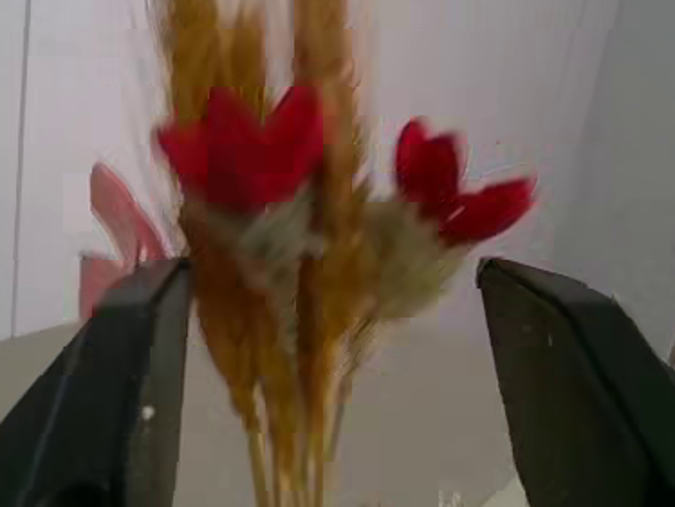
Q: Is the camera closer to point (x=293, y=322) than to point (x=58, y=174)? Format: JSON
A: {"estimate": true}
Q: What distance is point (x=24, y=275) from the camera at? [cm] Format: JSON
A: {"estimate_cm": 61.2}
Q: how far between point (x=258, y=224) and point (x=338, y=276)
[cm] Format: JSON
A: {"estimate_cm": 1.6}
